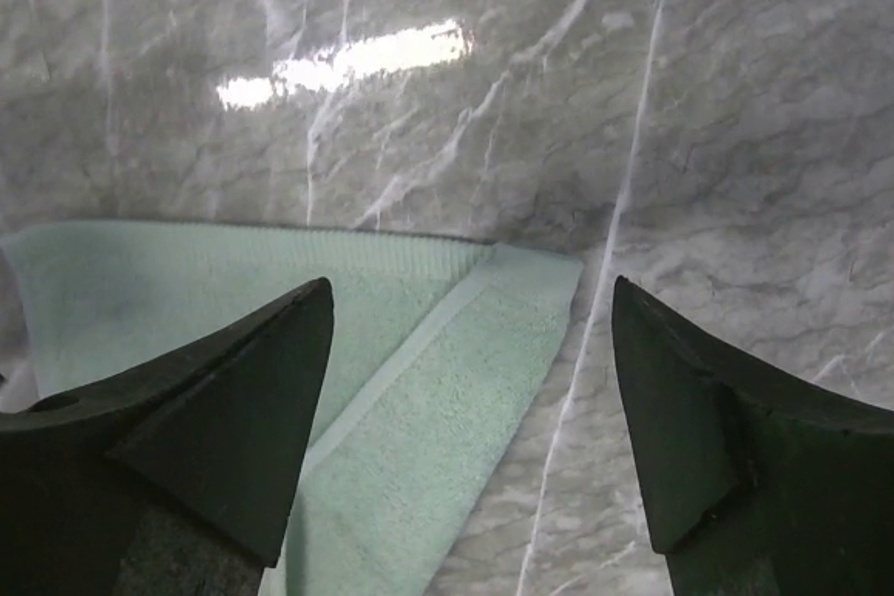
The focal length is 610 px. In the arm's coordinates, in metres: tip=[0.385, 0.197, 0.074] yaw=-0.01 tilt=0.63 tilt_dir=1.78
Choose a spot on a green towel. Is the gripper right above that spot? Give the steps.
Green towel: at (450, 326)
Where the gripper would land: (506, 231)
Gap right in the image: about -0.021 m
Gap up in the image: about -0.036 m
Image right, in the arm's axes = (cos(yaw), sin(yaw)) = (cos(-0.01), sin(-0.01)) = (1.000, -0.010)
Image up, in the arm's axes = (-sin(yaw), cos(yaw)) = (0.010, 1.000)
Move = gap right * image right + gap up * image up = -0.021 * (1.000, -0.010) + (-0.036) * (0.010, 1.000) = (-0.021, -0.036) m
New position = tip + move = (0.385, 0.197) + (-0.021, -0.036) = (0.364, 0.161) m
Length of the move = sqrt((-0.021)^2 + (-0.036)^2) = 0.042 m
Lined up (within 0.02 m)? 0.042 >= 0.02, so no
